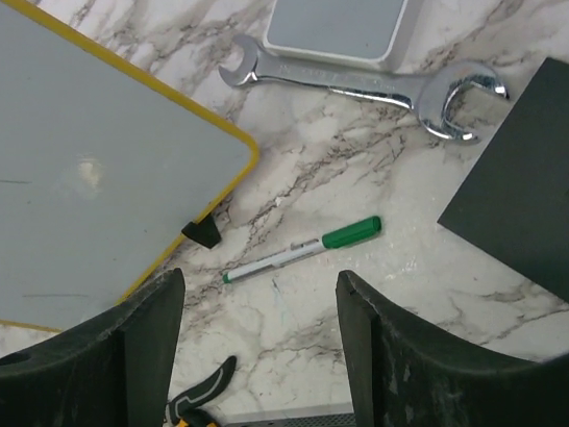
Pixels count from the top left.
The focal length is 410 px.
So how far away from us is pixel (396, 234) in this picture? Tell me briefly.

Along the camera's viewing axis, pixel (396, 234) is 0.271 meters out.

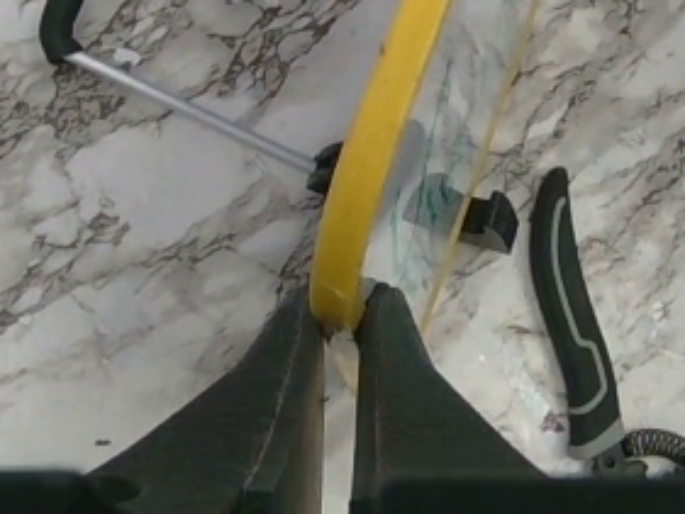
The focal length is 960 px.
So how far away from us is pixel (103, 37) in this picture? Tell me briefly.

Along the camera's viewing axis, pixel (103, 37) is 0.315 meters out.

